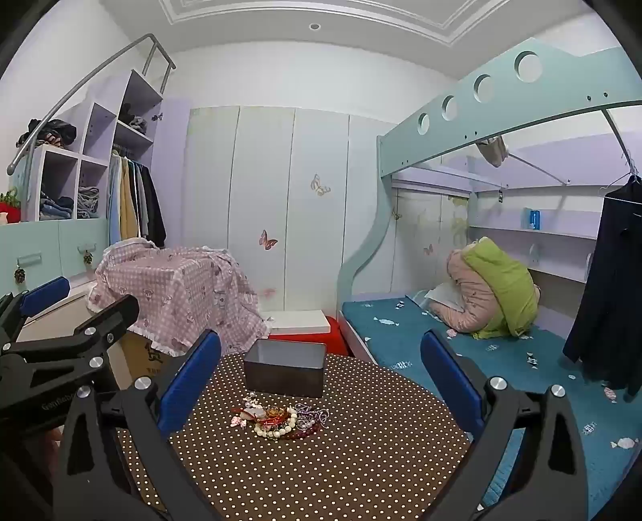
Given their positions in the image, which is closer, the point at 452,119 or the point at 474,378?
the point at 474,378

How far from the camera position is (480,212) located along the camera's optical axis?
175.1cm

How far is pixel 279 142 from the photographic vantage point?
154.9 centimetres

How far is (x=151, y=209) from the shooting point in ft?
4.083

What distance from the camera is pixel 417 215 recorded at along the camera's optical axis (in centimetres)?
178.3

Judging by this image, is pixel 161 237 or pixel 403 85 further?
pixel 403 85

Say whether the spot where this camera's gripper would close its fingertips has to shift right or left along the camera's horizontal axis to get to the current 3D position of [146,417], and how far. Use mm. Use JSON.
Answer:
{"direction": "left", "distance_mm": 51}

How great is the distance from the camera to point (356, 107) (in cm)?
160.6

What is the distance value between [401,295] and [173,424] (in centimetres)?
193.7

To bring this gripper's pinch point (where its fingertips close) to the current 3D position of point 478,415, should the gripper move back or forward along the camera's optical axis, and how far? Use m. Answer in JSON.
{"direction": "back", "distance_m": 0.073}

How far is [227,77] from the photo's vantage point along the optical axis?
1387mm

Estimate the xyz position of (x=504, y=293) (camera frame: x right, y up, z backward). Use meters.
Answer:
(0.987, -0.176, -1.057)

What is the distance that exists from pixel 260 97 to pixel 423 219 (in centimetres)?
153.9

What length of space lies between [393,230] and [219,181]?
4.234 ft

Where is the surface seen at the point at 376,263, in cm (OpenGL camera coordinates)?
(40.8, -1.3, -178.2)

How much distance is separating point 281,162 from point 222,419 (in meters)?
1.565

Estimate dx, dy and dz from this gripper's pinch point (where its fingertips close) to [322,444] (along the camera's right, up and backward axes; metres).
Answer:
(0.002, -0.228, -0.156)

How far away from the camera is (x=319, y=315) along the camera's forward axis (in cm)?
164.7

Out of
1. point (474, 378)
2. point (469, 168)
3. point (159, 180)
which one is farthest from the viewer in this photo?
point (469, 168)

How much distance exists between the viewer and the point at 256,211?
5.248ft

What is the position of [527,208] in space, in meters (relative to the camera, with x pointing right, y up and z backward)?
(1.376, 0.353, -1.188)

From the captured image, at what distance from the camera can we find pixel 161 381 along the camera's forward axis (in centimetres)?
6.7

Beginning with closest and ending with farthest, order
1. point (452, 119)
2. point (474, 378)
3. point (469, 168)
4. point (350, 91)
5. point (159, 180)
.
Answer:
point (474, 378), point (452, 119), point (159, 180), point (350, 91), point (469, 168)

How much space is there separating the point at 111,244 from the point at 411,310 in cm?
185.8

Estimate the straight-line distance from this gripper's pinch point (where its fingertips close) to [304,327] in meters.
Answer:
1.376

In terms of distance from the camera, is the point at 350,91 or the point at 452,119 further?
the point at 350,91

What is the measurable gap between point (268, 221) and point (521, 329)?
172.8 cm
